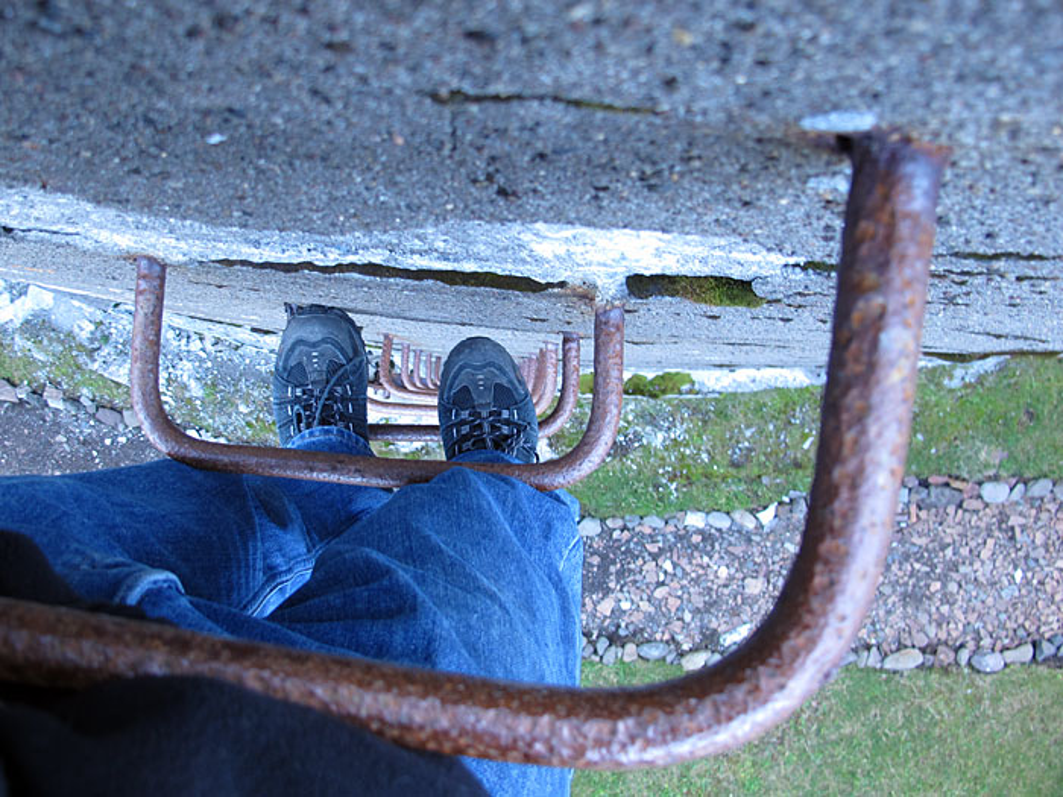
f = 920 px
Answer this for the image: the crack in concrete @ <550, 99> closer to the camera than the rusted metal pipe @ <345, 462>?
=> yes
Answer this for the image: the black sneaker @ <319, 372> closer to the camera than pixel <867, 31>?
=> no
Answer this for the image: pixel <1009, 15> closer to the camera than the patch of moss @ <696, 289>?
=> yes
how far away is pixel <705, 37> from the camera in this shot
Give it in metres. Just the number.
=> 0.41
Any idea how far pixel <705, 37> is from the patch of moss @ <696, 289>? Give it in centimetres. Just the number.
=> 40
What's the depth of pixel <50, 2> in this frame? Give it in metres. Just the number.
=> 0.41
